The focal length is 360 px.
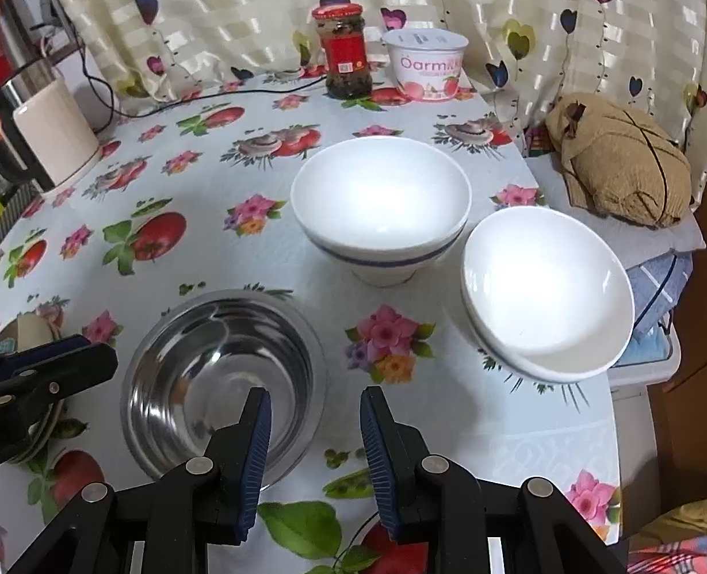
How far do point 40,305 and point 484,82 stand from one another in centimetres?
69.2

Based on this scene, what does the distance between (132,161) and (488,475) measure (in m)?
0.566

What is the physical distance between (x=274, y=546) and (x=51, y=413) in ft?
0.665

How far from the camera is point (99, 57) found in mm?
403

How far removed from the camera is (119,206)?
35.9 centimetres

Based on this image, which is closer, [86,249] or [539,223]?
[539,223]

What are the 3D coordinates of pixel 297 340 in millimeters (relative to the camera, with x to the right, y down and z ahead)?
(-31, 30, 195)

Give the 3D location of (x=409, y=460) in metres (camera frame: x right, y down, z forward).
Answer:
(0.015, 0.043, 0.079)

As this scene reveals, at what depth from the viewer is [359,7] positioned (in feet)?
1.125

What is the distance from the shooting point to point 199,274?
27.7 cm

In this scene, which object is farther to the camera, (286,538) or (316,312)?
(316,312)

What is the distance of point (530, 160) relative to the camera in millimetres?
566

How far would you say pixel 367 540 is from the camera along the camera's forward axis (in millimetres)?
156

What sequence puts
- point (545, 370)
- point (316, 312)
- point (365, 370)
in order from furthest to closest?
point (316, 312) > point (365, 370) > point (545, 370)

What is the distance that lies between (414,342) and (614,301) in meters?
0.133

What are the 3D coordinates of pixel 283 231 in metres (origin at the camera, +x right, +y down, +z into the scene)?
(-0.059, -0.048, 0.296)

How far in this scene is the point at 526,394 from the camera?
196 mm

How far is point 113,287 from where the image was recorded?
282 millimetres

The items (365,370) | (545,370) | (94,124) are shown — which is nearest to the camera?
(545,370)

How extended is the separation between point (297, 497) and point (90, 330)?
237mm

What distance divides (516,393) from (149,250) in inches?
13.24

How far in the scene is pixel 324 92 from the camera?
1.537ft

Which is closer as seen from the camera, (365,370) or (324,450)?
(324,450)
